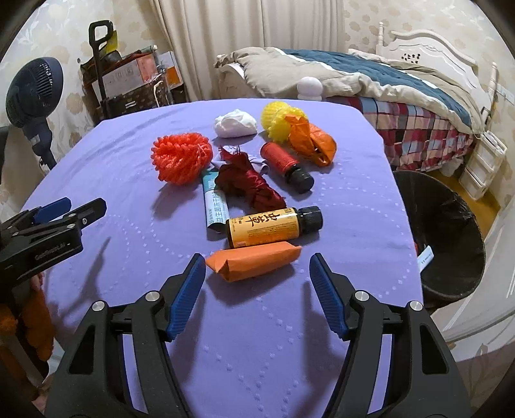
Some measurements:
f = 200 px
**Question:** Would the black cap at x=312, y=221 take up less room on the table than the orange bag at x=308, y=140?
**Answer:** yes

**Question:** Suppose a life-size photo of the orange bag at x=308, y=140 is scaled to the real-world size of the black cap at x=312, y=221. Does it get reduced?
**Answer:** yes

